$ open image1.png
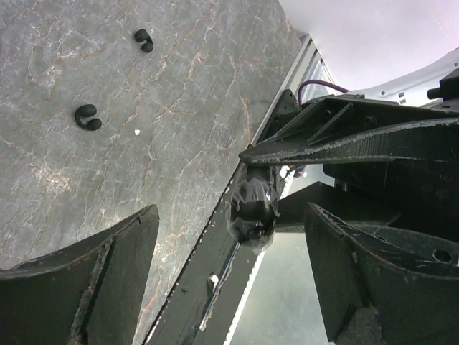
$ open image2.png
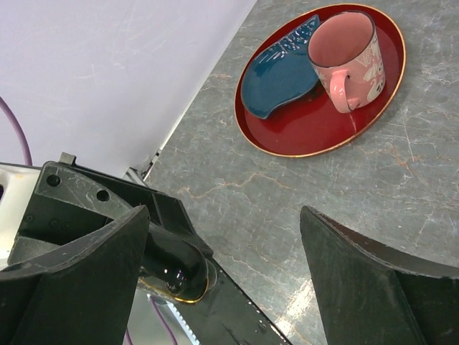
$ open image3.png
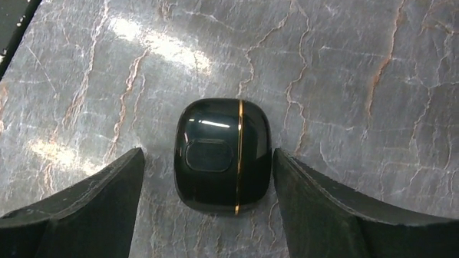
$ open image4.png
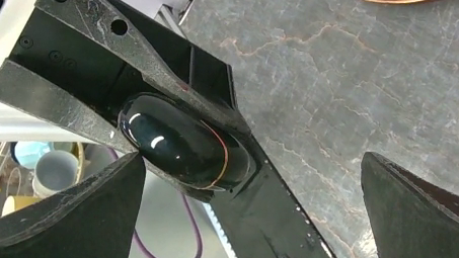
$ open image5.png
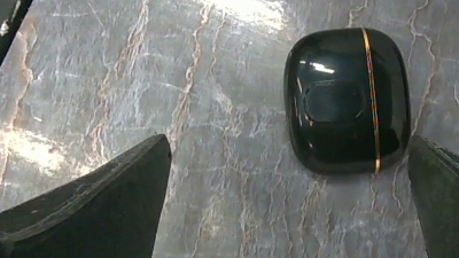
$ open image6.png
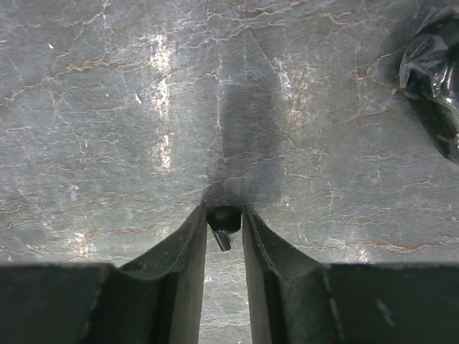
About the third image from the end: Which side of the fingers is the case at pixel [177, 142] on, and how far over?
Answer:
left by 3 centimetres
